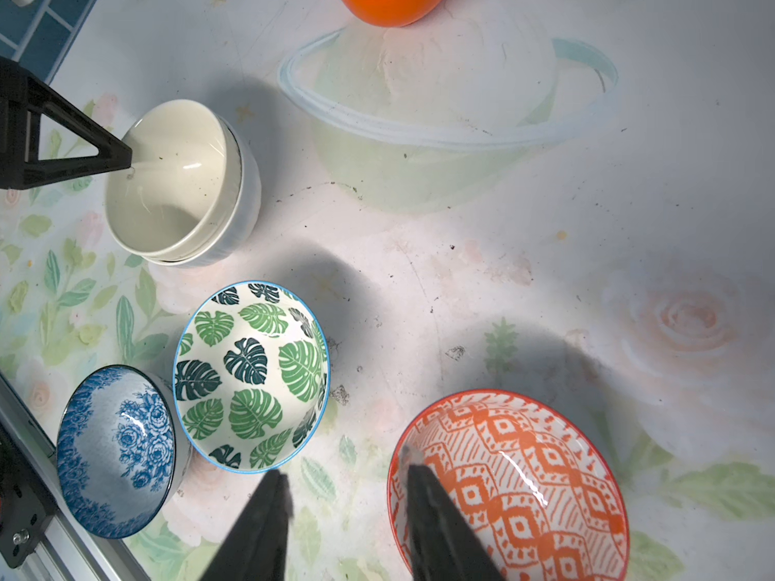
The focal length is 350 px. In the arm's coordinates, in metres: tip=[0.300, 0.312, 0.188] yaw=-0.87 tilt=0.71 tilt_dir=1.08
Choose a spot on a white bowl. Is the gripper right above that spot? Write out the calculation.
White bowl: pixel (248, 203)
Where the gripper would land: (409, 400)
Offset right in the image ~ -0.110 m
Offset up in the image ~ 0.135 m
Image right, in the arm's axes = (cos(yaw), sin(yaw)) = (cos(-0.87), sin(-0.87)) = (0.645, -0.764)
Image up, in the arm's axes = (-sin(yaw), cos(yaw)) = (0.764, 0.645)
Move = offset right * image right + offset up * image up = -0.110 * (0.645, -0.764) + 0.135 * (0.764, 0.645) = (0.032, 0.171) m
Goal = tip + move = (0.300, 0.312) + (0.032, 0.171) = (0.332, 0.483) m
Length of the move = sqrt(0.032**2 + 0.171**2) = 0.174 m
Lined up (within 0.02 m)? 0.174 >= 0.02, so no
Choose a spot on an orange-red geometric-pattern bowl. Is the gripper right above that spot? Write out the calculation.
Orange-red geometric-pattern bowl: pixel (508, 487)
Where the gripper would land: (409, 400)
Offset right in the image ~ 0.063 m
Offset up in the image ~ -0.046 m
Image right, in the arm's axes = (cos(yaw), sin(yaw)) = (cos(-0.87), sin(-0.87)) = (0.645, -0.764)
Image up, in the arm's axes = (-sin(yaw), cos(yaw)) = (0.764, 0.645)
Move = offset right * image right + offset up * image up = 0.063 * (0.645, -0.764) + (-0.046) * (0.764, 0.645) = (0.005, -0.078) m
Goal = tip + move = (0.300, 0.312) + (0.005, -0.078) = (0.305, 0.234) m
Length of the move = sqrt(0.005**2 + (-0.078)**2) = 0.078 m
Lined up (within 0.02 m)? 0.078 >= 0.02, so no
